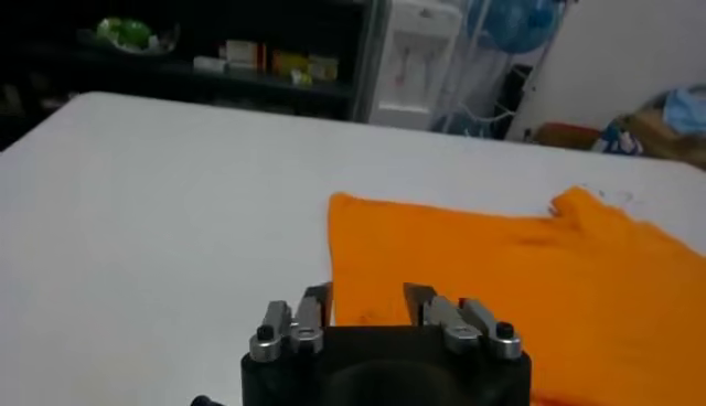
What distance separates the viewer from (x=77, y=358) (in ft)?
0.887

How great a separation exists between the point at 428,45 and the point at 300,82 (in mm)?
573

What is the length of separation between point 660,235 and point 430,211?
0.355m

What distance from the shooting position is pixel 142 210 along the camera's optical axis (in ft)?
1.309

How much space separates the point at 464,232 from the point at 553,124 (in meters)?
2.079

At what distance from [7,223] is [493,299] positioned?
496 mm

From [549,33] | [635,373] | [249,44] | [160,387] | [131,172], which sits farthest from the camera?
[249,44]

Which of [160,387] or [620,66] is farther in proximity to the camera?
[620,66]

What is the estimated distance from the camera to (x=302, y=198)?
463mm

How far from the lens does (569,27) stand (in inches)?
72.50

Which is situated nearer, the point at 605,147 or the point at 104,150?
the point at 104,150

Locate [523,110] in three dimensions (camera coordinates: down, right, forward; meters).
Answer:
(-0.561, 0.982, 2.120)

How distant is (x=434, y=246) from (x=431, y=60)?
1.309 m

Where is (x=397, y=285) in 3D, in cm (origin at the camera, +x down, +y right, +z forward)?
(8.1, 4.2, 37.2)

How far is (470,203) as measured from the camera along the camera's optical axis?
0.518m

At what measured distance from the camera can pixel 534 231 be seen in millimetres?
486

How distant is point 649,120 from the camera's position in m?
2.015

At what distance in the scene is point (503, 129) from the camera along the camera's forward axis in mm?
1875

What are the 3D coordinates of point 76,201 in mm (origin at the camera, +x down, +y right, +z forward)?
(-5, -305, 391)

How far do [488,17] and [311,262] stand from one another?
152.2cm

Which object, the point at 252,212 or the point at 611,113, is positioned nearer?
the point at 252,212

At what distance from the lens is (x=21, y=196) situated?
38.3 centimetres

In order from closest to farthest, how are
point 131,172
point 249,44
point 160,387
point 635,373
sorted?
point 160,387 → point 635,373 → point 131,172 → point 249,44
